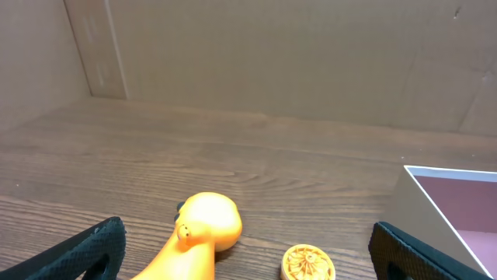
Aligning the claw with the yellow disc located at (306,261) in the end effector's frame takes 5.6 cm right and 14.4 cm down.
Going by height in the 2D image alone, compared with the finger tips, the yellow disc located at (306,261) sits lower.
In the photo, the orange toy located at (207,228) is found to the left of the gripper.
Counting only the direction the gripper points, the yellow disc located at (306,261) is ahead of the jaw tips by 10.0 cm.
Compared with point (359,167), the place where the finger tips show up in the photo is lower.
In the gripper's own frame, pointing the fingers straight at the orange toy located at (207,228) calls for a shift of 3.8 cm left and 10.3 cm down.
